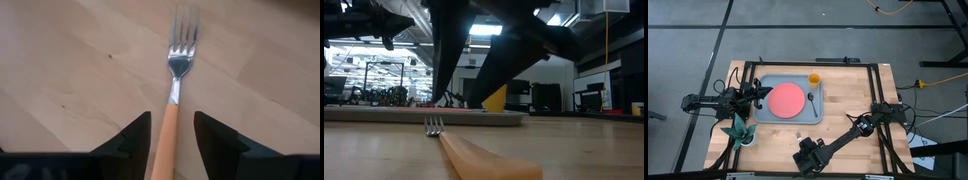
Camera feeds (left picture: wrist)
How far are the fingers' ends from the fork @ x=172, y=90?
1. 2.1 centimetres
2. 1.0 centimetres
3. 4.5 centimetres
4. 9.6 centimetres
3
